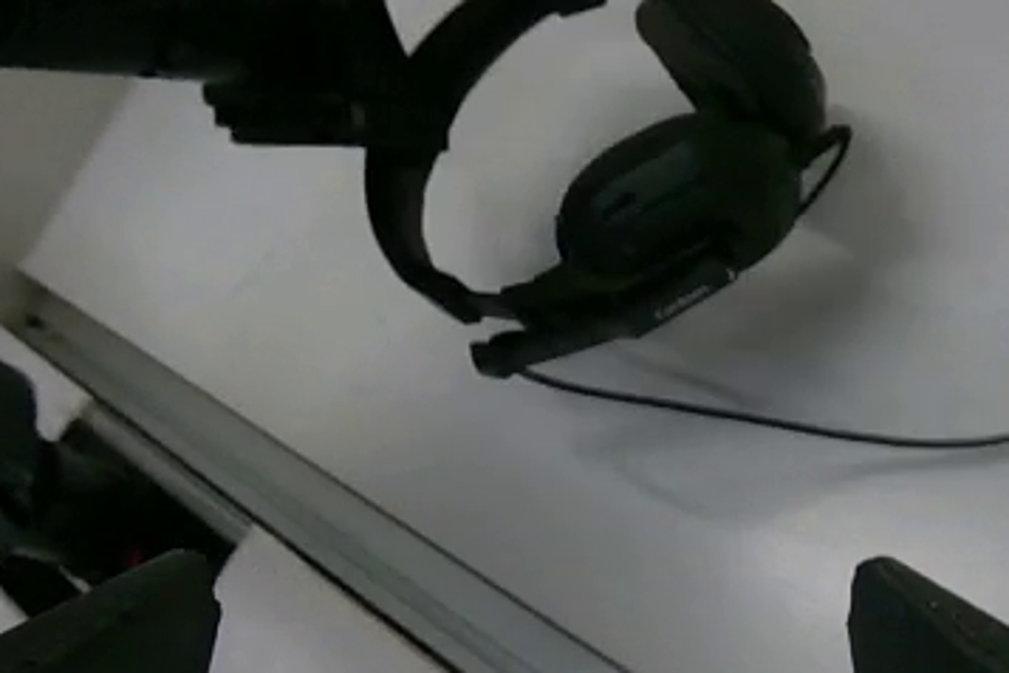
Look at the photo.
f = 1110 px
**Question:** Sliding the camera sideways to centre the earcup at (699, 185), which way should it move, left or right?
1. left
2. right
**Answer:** 2

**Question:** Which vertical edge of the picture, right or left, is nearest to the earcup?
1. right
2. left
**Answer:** 1

